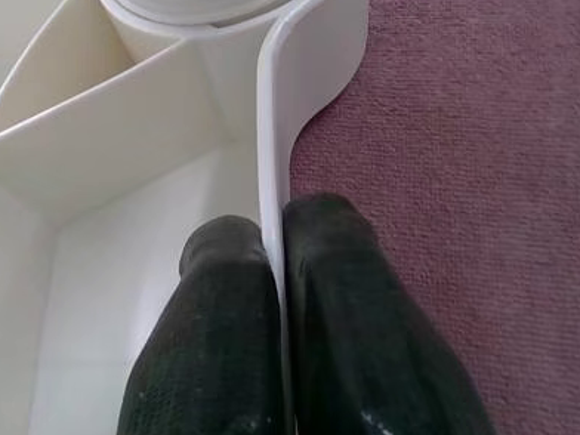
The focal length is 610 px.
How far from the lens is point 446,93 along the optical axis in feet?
0.43

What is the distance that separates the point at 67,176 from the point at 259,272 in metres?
0.08

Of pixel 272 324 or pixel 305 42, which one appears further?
pixel 305 42

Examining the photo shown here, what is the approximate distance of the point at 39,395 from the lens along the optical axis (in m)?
0.13

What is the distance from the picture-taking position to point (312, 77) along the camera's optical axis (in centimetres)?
12.9

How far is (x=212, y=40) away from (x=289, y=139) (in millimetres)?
26

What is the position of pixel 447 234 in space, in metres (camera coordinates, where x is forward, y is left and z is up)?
(0.119, -0.030, -0.003)

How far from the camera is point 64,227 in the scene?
0.15 m

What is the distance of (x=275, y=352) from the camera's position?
0.214ft

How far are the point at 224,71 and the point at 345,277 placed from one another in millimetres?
69

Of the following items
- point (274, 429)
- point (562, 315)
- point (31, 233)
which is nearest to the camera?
point (274, 429)

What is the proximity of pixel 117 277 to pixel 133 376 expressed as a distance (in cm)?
7.5

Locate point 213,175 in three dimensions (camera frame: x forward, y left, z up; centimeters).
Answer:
(14.1, 1.8, 1.0)

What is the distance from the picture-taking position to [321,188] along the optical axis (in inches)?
4.91

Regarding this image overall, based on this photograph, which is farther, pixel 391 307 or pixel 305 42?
pixel 305 42

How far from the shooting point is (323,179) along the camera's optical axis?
0.12 meters

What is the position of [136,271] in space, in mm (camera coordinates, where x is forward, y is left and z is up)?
(136, 35, -12)

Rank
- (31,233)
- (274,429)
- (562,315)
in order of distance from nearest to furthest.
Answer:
(274,429) → (562,315) → (31,233)

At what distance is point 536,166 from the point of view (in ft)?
0.40

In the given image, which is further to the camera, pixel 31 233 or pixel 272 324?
pixel 31 233

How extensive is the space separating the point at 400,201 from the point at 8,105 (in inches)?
3.38

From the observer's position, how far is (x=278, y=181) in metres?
0.11

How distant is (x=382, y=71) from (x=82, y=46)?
0.227ft
